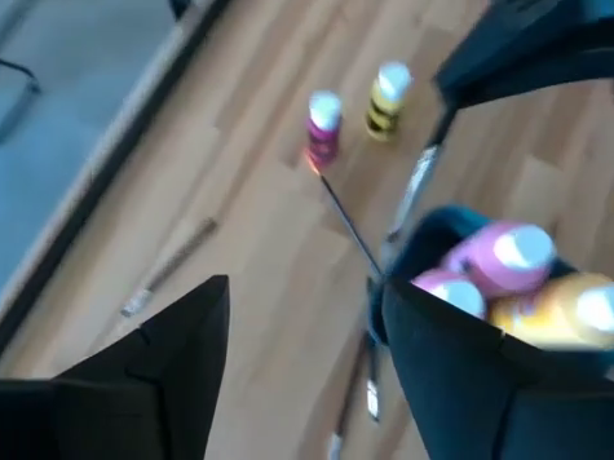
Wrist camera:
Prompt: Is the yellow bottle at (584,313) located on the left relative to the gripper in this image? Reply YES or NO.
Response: NO

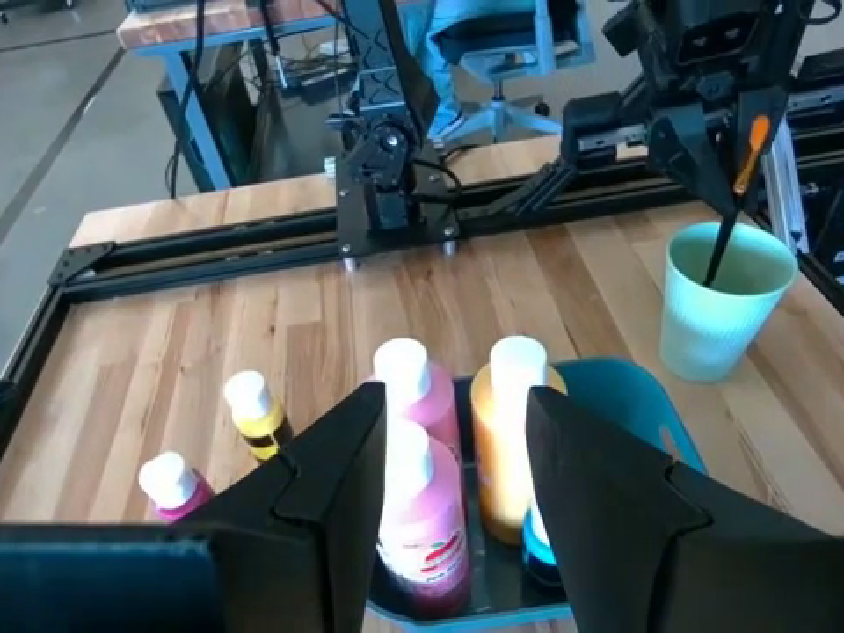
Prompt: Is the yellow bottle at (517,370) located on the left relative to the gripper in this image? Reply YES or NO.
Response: NO

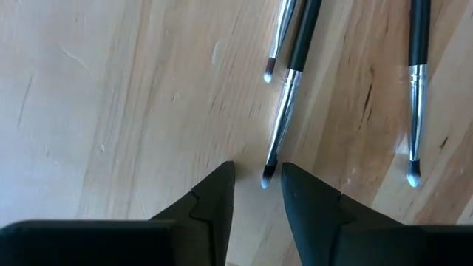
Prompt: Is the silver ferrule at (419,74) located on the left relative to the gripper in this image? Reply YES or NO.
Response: NO

